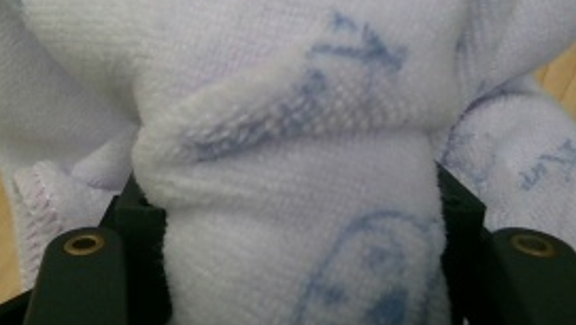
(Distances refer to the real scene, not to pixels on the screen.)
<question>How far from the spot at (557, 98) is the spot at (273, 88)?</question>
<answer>Roughly 21.6 centimetres</answer>
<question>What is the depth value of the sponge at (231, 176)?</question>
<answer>Not found</answer>
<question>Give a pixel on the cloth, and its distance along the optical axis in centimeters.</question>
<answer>(292, 66), 6.6 centimetres</answer>
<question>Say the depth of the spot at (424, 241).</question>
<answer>Roughly 7.3 centimetres</answer>
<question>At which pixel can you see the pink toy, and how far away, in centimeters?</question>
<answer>Not in this picture</answer>
